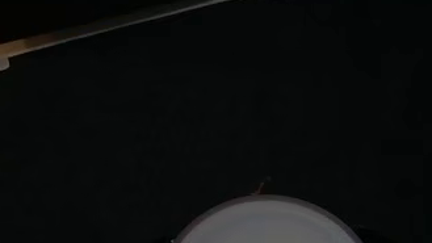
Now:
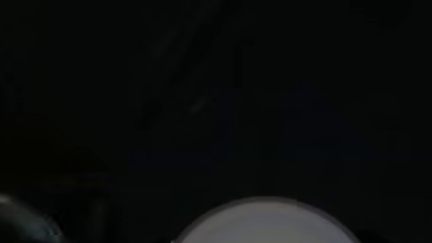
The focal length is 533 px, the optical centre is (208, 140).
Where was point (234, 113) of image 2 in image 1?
hidden
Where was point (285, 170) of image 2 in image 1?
out of view
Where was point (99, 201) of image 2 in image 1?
out of view
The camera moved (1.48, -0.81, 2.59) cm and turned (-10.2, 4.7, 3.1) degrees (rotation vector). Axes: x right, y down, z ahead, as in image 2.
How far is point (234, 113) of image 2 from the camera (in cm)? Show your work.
Match in image 1: hidden, so can't triangulate
Depth ~ 65.2 cm
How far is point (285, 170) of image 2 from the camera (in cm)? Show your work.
Match in image 1: out of view, so can't triangulate
Depth ~ 66.0 cm
